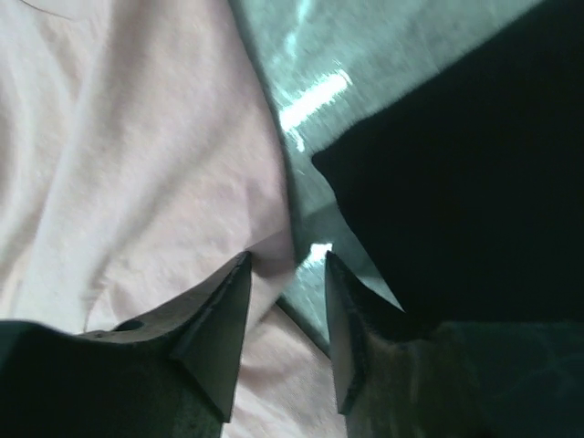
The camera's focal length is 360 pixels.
Which is more close to camera, the spot at pixel x=344, y=280 or the spot at pixel x=79, y=14? -> The spot at pixel x=344, y=280
what depth is the spot at pixel x=198, y=335 at
(Unit: cm) -> 7.6 centimetres
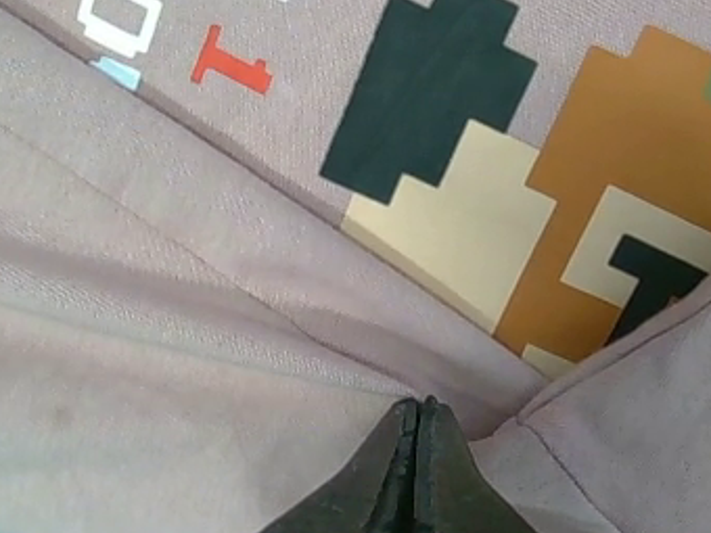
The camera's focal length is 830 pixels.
what depth is the spot at pixel x=638, y=366 at
(Unit: cm) -> 15.6 centimetres
